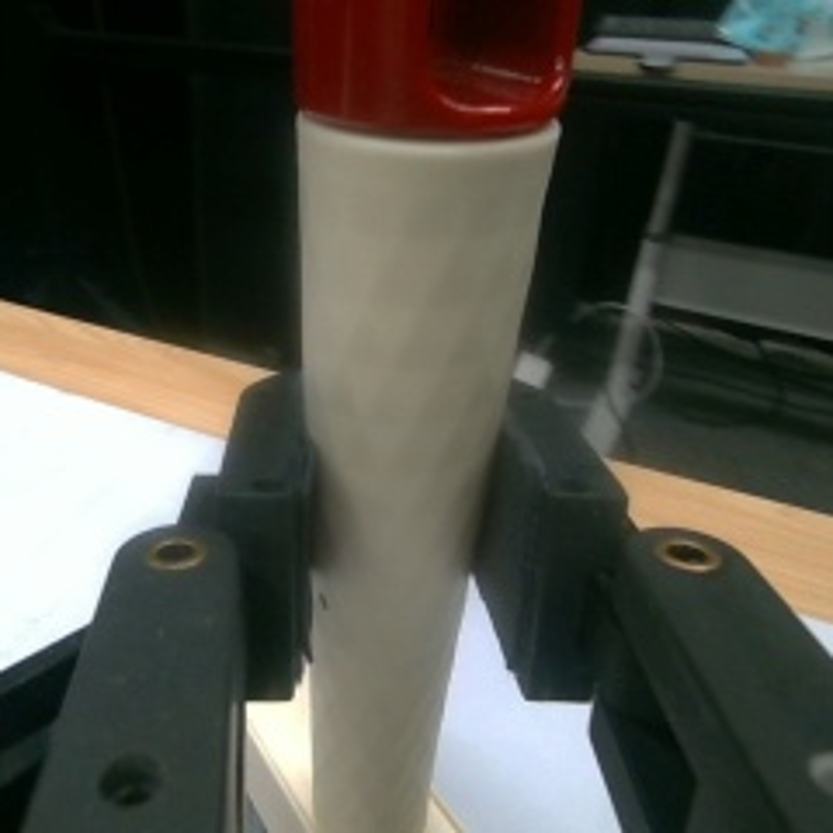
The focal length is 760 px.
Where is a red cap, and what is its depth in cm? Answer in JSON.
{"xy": [414, 67], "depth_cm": 6.2}
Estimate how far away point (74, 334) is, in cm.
51.2
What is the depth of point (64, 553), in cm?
32.0
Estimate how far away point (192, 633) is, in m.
0.062
